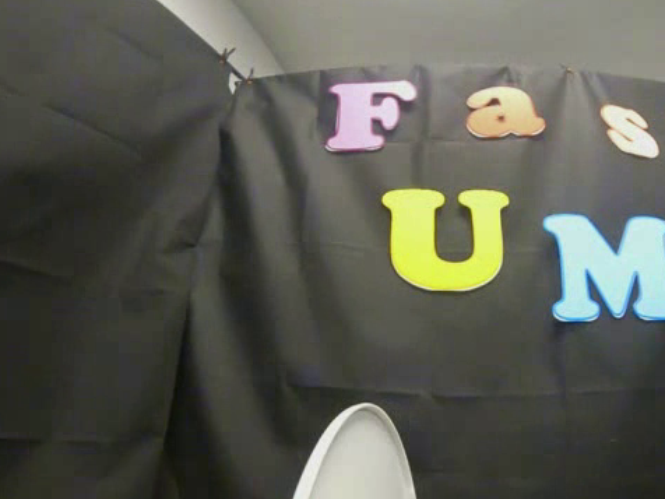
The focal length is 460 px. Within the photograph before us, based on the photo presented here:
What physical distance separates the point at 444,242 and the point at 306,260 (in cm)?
32.9

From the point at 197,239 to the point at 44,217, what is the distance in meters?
0.420

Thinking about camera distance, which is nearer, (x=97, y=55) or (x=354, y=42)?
(x=97, y=55)

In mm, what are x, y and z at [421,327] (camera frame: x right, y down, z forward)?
(194, 190, 965)

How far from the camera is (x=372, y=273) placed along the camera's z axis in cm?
103.8

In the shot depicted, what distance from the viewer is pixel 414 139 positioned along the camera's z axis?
48.71 inches

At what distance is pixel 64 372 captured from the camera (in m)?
0.661

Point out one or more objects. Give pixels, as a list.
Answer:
- white oval plastic toilet lid (368, 485)

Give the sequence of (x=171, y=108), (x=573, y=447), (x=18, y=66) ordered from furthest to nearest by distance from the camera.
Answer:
(x=171, y=108)
(x=573, y=447)
(x=18, y=66)

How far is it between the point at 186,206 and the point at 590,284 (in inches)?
38.40

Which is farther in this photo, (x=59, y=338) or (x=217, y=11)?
(x=217, y=11)

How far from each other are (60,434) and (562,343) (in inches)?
40.21

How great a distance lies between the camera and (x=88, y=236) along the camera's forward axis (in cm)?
78.3

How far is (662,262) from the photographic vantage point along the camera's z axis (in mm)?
930

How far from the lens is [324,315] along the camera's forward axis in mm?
998

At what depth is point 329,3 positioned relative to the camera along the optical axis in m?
2.132

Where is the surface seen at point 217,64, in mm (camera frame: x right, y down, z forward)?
(-387, -762, 1465)

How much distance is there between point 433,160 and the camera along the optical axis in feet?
3.913
